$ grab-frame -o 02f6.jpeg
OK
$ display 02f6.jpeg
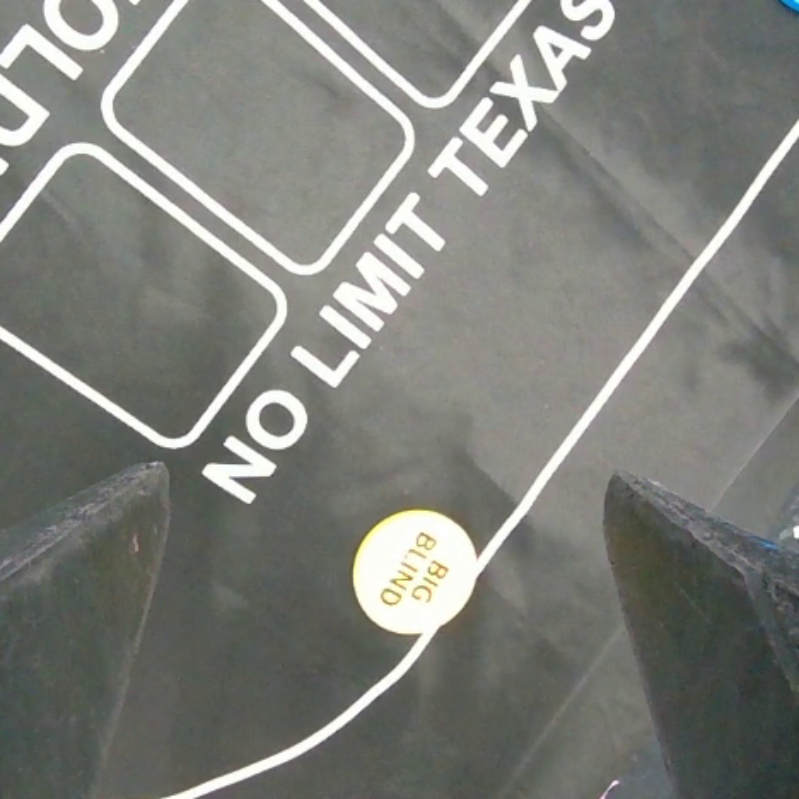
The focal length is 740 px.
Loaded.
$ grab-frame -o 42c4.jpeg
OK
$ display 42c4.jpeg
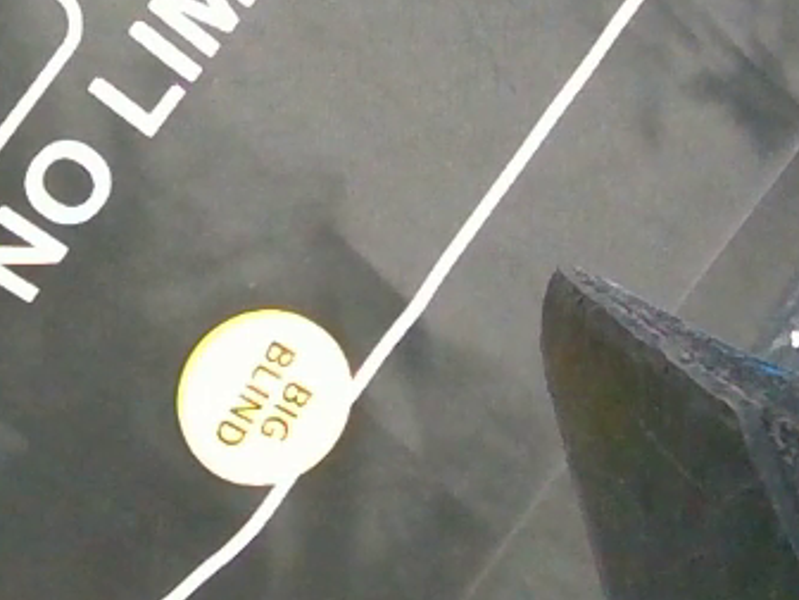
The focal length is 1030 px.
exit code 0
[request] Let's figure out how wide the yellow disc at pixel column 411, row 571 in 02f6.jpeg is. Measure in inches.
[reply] 2.0 in
